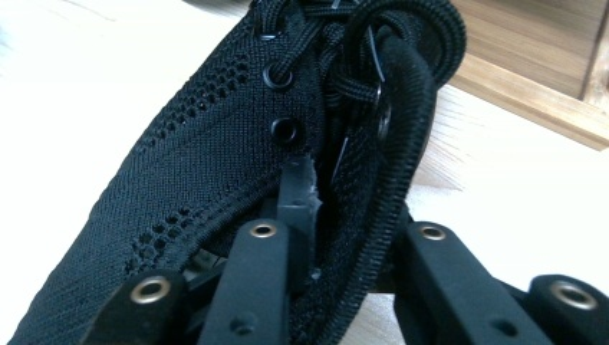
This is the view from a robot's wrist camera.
is the surface at [483, 62] closer than 10 cm to the camera
Return a boolean.
Answer:
false
is the surface at [427, 269] closer than 3 cm to the camera
Return a boolean.
Answer:
false
is the surface at [140, 163] closer than 5 cm to the camera
Return a boolean.
Answer:
false
is the surface at [497, 25] closer than 10 cm to the camera
Return a boolean.
Answer:
false
is the surface at [63, 125] closer than 10 cm to the camera
Return a boolean.
Answer:
false
is the surface at [207, 173] closer than 6 cm to the camera
Return a boolean.
Answer:
false
At what distance from the camera does the surface at [191, 32] appear (cm)? Roughly is fine. Answer in a sentence.
Answer:
The depth of the surface at [191, 32] is 21 cm.
